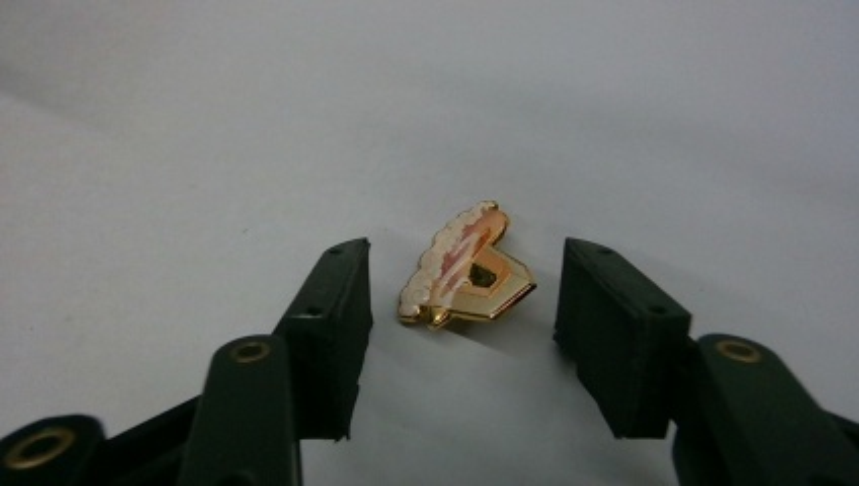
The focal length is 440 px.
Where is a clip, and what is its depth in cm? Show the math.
Location: (466, 268)
Edges: (399, 304), (503, 253)
Size in pixels = √((503 − 399)² + (304 − 253)²) = 116 px
Actual size ≈ 2.8 cm
Depth = focal length × actual size ÷ size in pixels = 440 × 2.8 ÷ 116 = 10.6 cm
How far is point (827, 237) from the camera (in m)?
0.12
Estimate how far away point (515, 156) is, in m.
0.13
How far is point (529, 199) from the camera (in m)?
0.12
